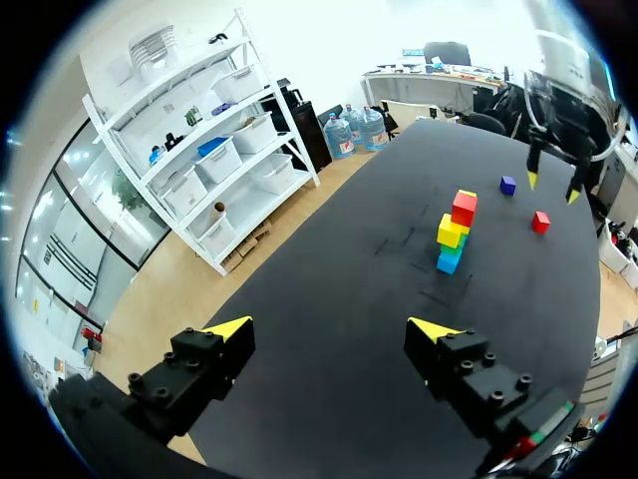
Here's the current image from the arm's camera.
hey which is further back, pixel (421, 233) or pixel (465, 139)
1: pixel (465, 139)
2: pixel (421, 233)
1
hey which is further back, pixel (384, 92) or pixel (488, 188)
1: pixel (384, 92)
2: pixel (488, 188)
1
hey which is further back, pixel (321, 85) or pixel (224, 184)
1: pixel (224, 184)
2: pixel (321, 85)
2
